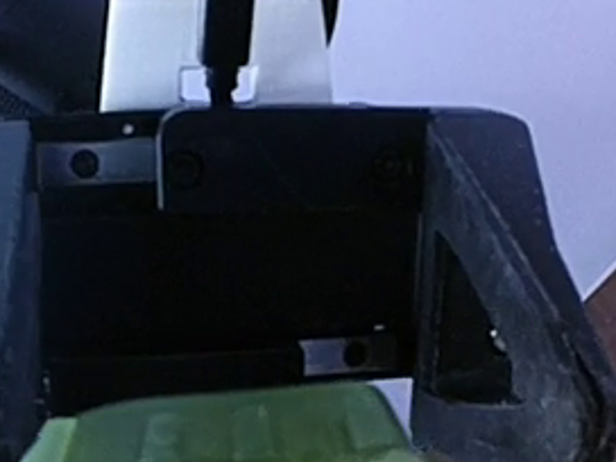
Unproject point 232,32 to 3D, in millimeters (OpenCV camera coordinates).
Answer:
(-15, -39, 148)

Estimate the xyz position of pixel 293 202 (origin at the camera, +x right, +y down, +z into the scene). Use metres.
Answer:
(-0.003, -0.005, 0.149)

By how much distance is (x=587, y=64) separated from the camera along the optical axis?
26.32 inches

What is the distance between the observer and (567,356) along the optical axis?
0.316ft

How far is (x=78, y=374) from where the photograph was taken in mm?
151

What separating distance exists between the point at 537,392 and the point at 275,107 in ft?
0.238

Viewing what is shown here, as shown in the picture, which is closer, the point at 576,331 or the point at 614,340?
the point at 576,331

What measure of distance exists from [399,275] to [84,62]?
0.111 meters

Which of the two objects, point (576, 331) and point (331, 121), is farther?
point (331, 121)

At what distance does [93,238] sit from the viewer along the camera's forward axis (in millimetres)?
150

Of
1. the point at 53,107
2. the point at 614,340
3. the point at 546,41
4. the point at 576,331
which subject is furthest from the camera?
the point at 546,41

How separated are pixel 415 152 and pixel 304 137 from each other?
2.3 centimetres

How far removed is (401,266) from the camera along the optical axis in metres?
0.163

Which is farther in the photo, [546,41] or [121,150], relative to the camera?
[546,41]

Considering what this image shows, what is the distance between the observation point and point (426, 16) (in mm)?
637

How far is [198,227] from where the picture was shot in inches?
6.01

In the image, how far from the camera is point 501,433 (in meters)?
0.115

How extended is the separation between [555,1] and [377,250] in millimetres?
571

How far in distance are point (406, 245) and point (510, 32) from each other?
54.4 cm

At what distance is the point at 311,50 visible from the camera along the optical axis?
0.515 ft

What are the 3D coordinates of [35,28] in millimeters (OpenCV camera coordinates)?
(-77, -59, 206)

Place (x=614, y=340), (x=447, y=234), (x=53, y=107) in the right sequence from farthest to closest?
(x=614, y=340), (x=53, y=107), (x=447, y=234)
